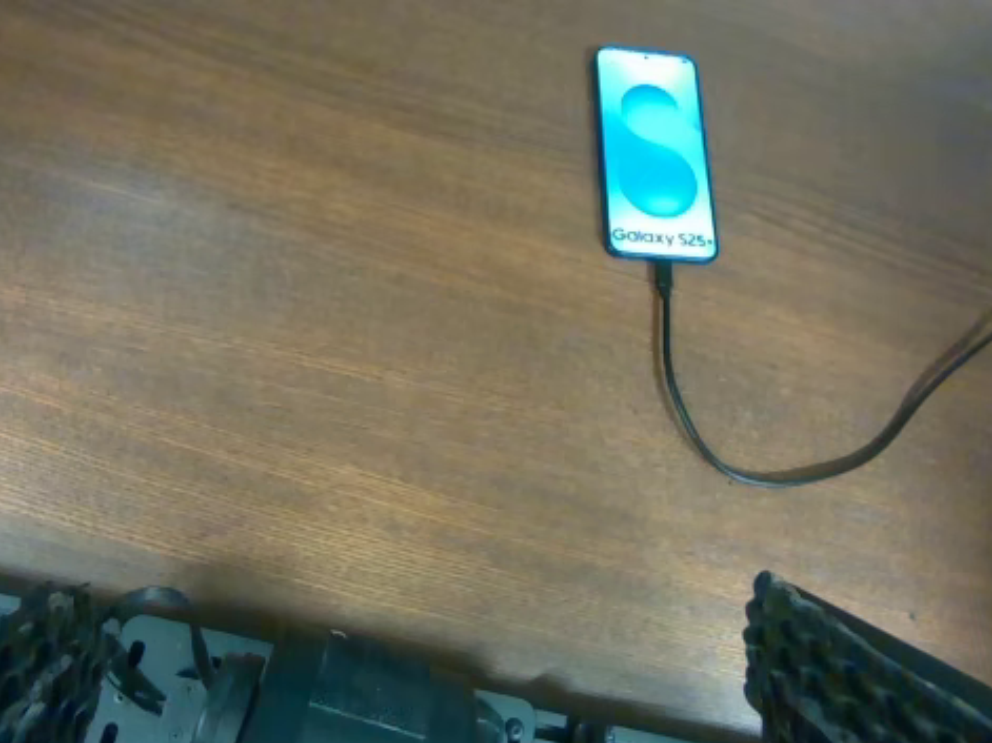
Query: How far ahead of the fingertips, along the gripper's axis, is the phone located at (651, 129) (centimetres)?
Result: 42
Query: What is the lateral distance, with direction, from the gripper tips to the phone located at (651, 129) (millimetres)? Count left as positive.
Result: -147
